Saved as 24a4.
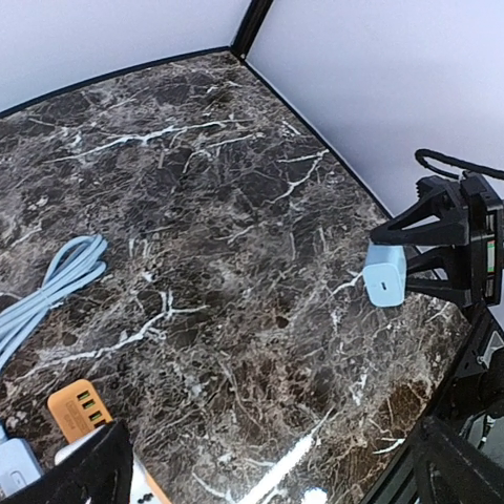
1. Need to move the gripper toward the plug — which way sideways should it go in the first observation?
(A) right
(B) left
B
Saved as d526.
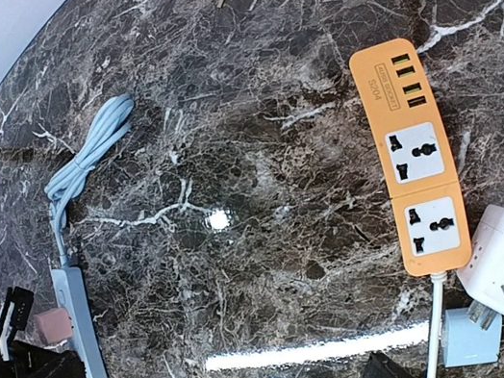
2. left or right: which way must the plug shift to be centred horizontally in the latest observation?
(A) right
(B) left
B
